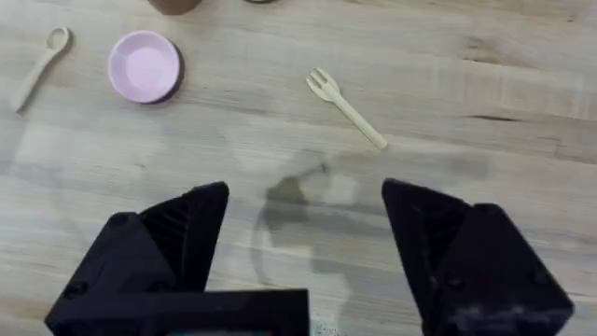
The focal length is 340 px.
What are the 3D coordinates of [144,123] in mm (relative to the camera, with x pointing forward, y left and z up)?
(381, 177, 44)

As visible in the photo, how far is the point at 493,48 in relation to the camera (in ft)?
1.198

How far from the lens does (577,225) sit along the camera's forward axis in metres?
0.358

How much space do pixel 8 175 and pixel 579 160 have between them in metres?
0.627

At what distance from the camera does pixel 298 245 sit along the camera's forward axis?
37.1 centimetres

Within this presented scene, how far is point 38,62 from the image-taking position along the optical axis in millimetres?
387

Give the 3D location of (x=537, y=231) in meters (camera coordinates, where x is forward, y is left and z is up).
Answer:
(0.359, -0.248, -0.073)

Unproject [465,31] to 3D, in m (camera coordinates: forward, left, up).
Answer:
(0.367, -0.176, 0.142)

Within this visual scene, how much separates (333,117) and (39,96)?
1.095ft

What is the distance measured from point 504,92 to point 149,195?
0.401 metres

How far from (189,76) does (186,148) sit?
0.266 ft

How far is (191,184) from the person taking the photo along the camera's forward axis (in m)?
0.377

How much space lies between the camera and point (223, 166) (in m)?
0.376

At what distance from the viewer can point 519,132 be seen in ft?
1.188

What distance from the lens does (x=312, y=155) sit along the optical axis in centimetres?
37.1

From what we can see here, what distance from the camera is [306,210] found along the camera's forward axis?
0.371 meters

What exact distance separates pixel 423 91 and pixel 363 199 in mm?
133

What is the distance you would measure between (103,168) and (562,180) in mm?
499
